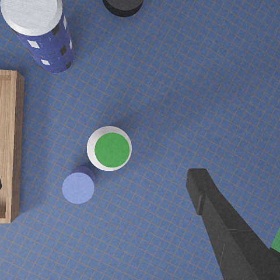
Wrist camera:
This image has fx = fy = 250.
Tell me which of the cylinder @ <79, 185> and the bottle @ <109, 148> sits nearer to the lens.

The bottle.

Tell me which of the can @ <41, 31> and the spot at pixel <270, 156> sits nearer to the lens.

The can @ <41, 31>.

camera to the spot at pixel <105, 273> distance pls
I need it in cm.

35.7 cm.

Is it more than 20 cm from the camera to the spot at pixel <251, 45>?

Yes.

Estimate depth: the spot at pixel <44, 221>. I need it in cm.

34.3 cm.

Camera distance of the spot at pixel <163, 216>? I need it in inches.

14.6 in.

